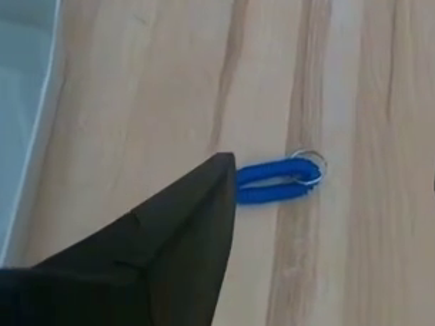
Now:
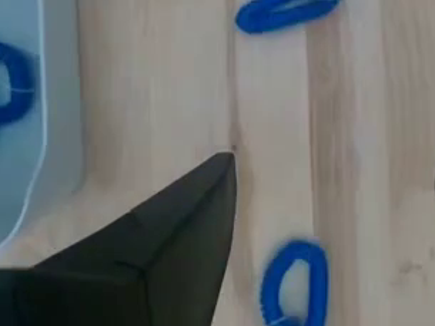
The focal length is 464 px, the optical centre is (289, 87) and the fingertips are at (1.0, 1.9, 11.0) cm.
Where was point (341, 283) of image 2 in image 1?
out of view
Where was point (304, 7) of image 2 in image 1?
[281, 187]
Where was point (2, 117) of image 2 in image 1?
out of view
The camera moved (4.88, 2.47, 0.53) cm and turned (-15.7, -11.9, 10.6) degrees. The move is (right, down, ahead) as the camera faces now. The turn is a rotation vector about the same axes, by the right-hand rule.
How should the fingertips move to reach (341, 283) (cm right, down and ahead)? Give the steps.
Same point in image 1: out of view, so can't triangulate
Depth ≈ 26.8 cm
Right of the camera ≈ 3.1 cm
Down from the camera ≈ 11.5 cm
Offset = (right, down, depth) - fingertips = (3.1, 11.5, 26.8) - (1.0, 1.9, 11.0) = (2.1, 9.6, 15.8) cm
Between the fingers? no
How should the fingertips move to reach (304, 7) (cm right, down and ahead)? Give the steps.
Same point in image 1: (281, 187)
Lens distortion: small
Without the rotation = (281, 187) rotated by (15.7, 11.9, -10.6) degrees = (385, 50)
Parallax in x = 385 - 304 = 81 px
Pixels from centre = 385 - 289 = 96 px
Depth = (focal length * move right - pixels from centre * move ahead) / parallax = (464 * 4.88 - 96 * 0.53) / 81 = (2264.32 - 50.88) / 81 = 2213.44 / 81 = 27.3 cm
Right of the camera = (x - centre x) * depth / focal length = (304 - 289) * 27.3 / 464 = 0.9 cm
Down from the camera = (y - centre y) * depth / focal length = (7 - 87) * 27.3 / 464 = -4.7 cm
Offset = (right, down, depth) - fingertips = (0.9, -4.7, 27.3) - (1.0, 1.9, 11.0) = (-0.1, -6.6, 16.3) cm
Between the fingers? no
